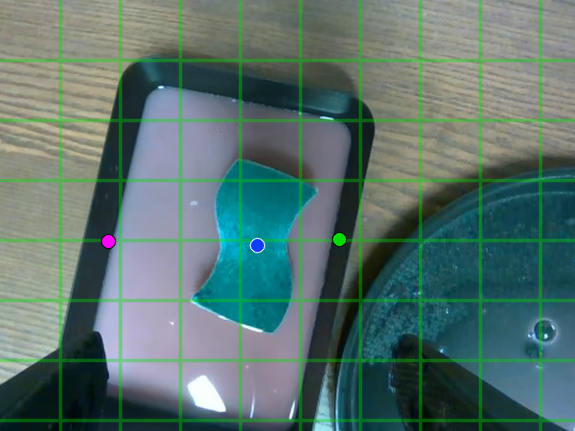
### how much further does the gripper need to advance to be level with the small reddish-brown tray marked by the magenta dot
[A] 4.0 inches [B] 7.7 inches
[B]

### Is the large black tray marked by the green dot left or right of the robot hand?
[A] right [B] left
[A]

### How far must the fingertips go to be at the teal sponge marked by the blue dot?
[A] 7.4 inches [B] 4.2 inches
[A]

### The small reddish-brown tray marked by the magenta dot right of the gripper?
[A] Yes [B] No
[B]

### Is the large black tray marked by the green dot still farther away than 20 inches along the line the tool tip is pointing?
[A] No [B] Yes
[A]

